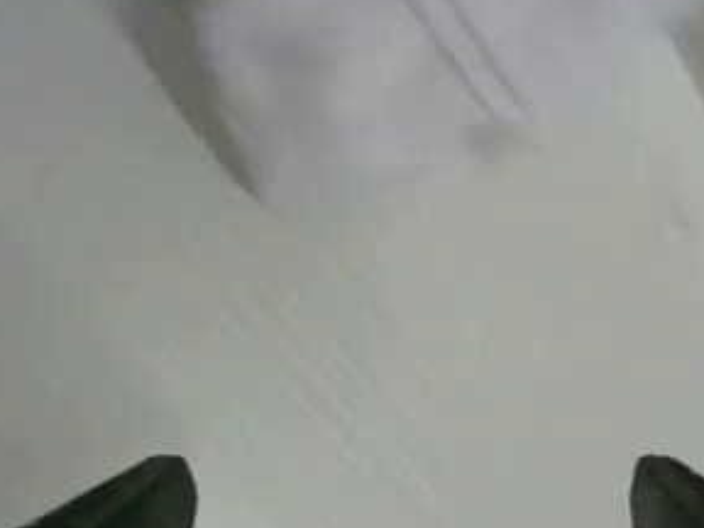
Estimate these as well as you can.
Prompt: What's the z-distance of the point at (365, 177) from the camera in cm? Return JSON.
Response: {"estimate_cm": 27}

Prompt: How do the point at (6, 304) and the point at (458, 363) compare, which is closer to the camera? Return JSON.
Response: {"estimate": "point at (6, 304)"}

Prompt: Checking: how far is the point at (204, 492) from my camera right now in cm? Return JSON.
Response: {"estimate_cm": 22}

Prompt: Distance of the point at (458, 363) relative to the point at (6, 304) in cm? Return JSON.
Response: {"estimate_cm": 13}

